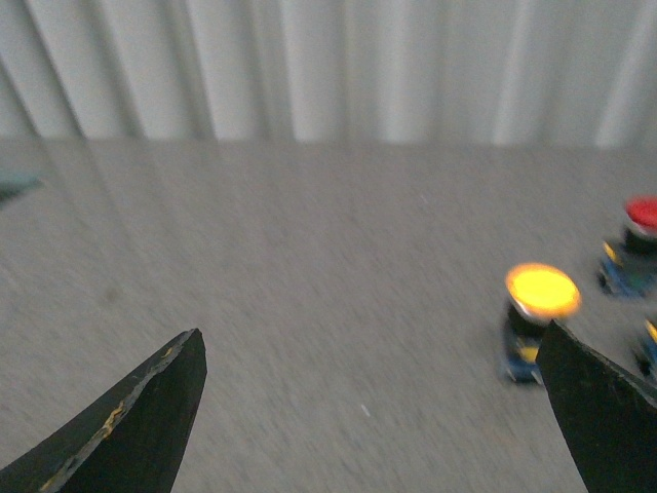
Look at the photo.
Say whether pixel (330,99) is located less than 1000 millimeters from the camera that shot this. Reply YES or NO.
YES

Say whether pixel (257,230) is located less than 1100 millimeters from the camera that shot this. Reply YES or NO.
YES

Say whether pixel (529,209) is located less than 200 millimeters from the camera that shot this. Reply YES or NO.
NO

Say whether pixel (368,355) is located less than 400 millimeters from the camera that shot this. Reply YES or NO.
YES

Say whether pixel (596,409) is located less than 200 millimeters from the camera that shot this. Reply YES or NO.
YES

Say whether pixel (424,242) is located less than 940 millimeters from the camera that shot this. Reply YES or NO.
YES

